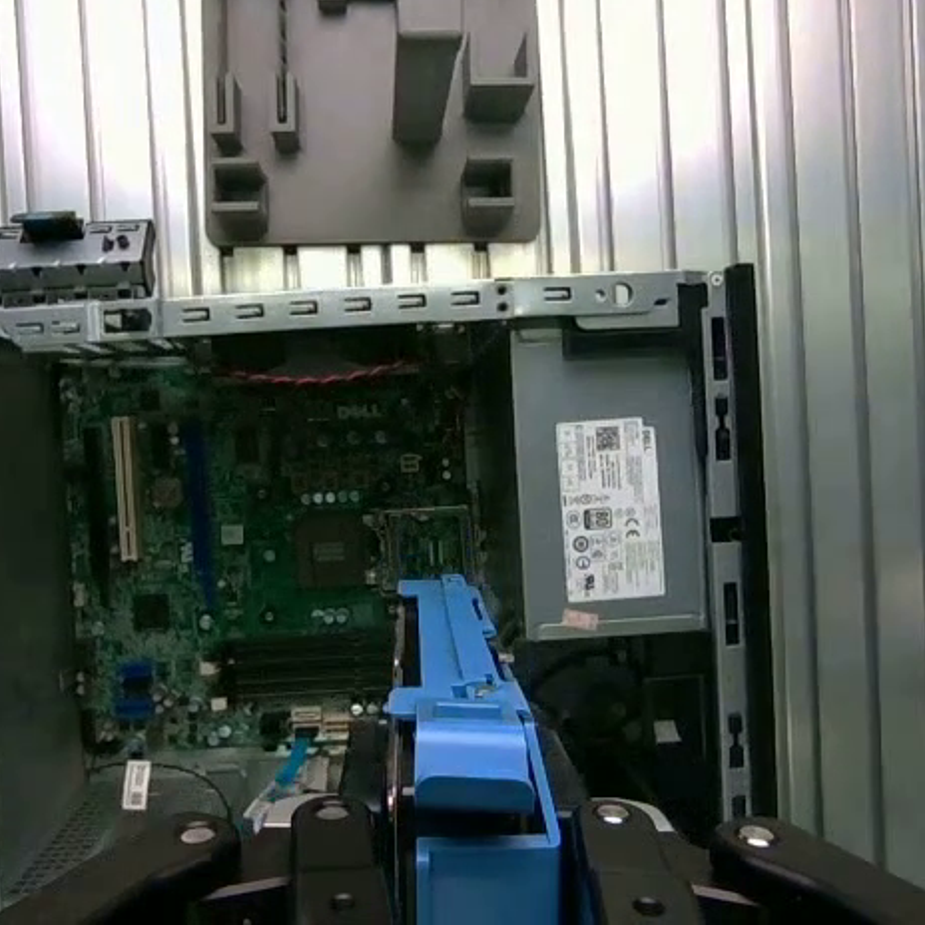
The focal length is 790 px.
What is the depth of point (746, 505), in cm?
32.9
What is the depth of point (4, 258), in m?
0.359
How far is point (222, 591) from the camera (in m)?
0.477
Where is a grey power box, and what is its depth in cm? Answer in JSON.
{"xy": [603, 377], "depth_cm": 33.8}
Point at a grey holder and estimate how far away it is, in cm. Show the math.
Pixel: (365, 108)
Edge pixels: (206, 106), (541, 106)
Apparent size = 541 − 206 = 335 px
True size ≈ 20.4 cm
Distance from the camera = focal length × true size ÷ apparent size = 790 × 20.4 ÷ 335 = 48.1 cm
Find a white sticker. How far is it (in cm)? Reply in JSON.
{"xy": [613, 509], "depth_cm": 33.9}
